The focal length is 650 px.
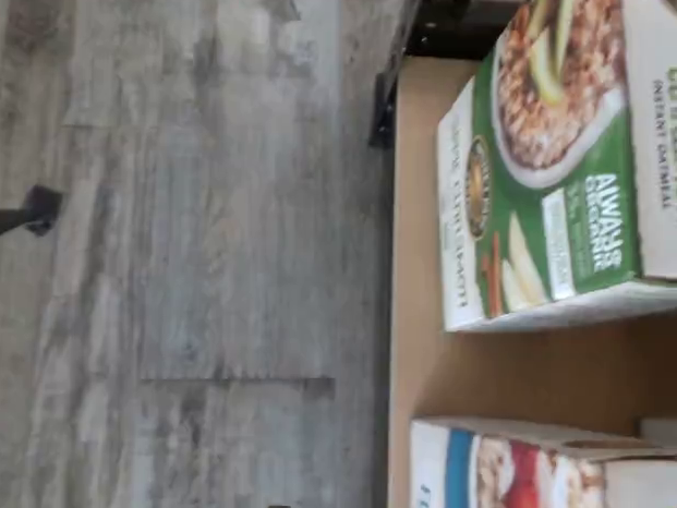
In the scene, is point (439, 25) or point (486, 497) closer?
point (486, 497)

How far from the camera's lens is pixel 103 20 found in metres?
0.50

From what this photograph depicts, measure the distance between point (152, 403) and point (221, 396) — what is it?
0.05m

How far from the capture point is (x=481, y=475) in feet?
0.83

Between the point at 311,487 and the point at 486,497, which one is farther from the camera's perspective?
the point at 311,487

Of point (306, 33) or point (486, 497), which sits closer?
point (486, 497)

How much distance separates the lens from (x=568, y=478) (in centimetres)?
18.6

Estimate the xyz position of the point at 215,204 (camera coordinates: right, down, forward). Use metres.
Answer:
(-0.089, -0.036, 0.474)

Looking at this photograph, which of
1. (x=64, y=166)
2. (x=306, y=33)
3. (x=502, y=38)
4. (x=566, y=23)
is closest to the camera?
(x=566, y=23)

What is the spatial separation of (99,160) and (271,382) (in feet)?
0.66

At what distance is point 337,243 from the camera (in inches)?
18.67

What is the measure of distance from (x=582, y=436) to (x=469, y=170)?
145 mm

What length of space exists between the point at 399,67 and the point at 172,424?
27.2cm

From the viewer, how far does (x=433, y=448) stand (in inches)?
12.44

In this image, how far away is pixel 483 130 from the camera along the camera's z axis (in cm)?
30.7

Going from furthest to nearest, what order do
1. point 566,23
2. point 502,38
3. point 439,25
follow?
point 439,25, point 502,38, point 566,23

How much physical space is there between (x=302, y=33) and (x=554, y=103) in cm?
31.3

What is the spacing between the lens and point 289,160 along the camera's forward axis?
1.590ft

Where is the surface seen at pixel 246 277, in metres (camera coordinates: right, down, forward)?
(-0.065, 0.017, 0.464)

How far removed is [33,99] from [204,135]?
125 mm

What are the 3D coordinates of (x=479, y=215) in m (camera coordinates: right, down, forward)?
(0.067, -0.018, 0.311)

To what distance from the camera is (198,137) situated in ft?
1.59

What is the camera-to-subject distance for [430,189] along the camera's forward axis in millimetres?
401
